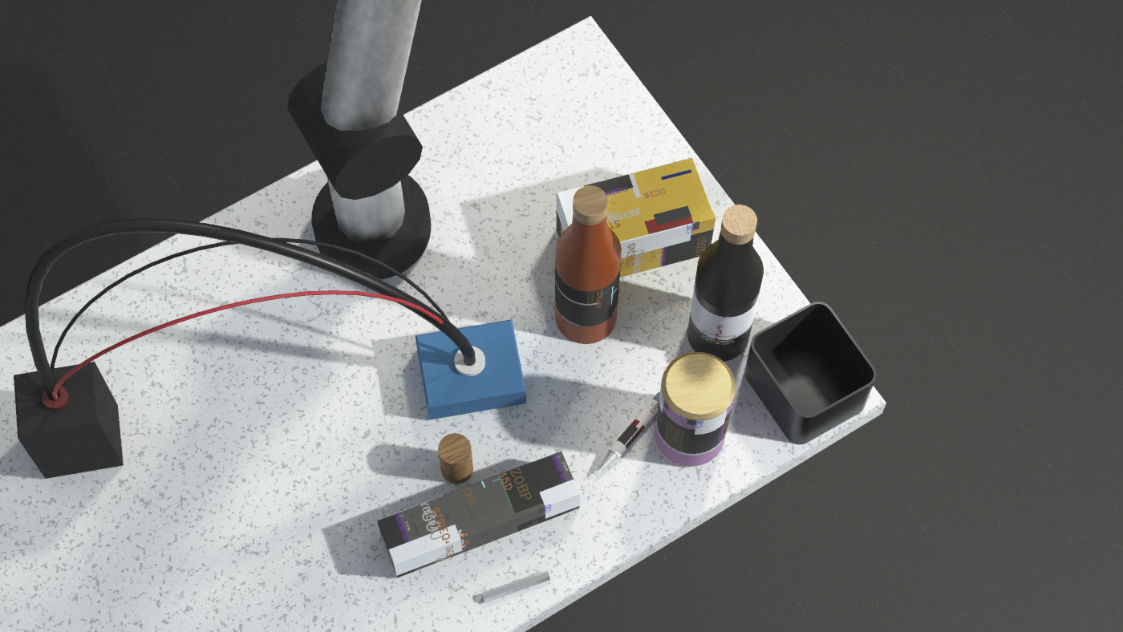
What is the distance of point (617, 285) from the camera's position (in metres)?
1.752

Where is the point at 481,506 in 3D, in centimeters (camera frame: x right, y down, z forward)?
(-7.2, 17.2, 171.4)

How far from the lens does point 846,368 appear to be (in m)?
1.805

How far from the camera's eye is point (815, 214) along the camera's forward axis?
268.8 cm

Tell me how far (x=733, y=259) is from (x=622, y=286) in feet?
0.714

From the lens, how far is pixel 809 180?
8.897 ft

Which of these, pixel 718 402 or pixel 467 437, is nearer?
pixel 718 402

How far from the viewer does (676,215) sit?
1.803 meters

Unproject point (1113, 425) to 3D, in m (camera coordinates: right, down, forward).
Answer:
(0.743, 0.147, 2.551)

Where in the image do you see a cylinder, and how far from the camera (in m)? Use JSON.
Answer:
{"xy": [456, 458], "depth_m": 1.722}

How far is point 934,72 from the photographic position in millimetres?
2791

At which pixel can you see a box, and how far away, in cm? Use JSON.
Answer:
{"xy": [479, 513], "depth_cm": 171.1}

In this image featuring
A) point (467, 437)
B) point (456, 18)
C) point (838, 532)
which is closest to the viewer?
point (467, 437)

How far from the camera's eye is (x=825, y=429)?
1780 millimetres

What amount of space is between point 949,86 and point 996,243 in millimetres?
264

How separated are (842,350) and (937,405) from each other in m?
0.813

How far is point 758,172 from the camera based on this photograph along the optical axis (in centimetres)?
271.7

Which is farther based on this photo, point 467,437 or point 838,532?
point 838,532

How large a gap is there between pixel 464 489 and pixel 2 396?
1.502ft
